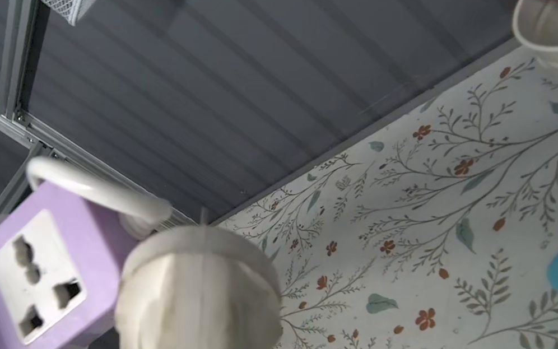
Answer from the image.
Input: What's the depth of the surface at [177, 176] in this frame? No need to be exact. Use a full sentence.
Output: The z-distance from the camera to the surface at [177, 176] is 0.73 m.
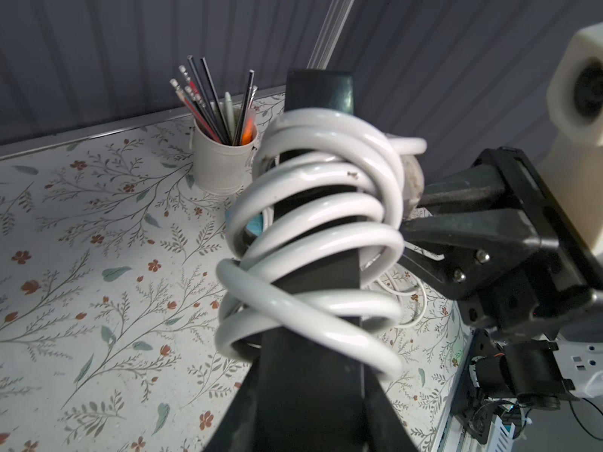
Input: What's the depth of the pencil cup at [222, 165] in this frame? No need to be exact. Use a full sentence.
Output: The z-distance from the camera to the pencil cup at [222, 165] is 0.40 m.
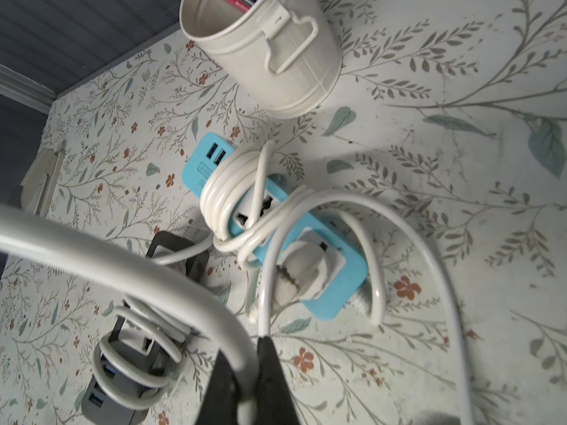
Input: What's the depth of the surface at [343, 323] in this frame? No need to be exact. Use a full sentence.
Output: The z-distance from the camera to the surface at [343, 323] is 0.22 m.
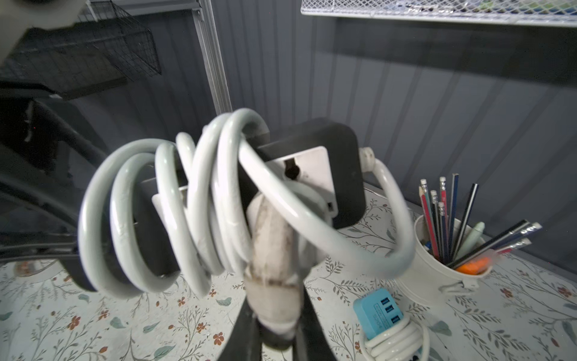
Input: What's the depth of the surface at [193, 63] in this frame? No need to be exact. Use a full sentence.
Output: The z-distance from the camera to the surface at [193, 63] is 0.65 m.
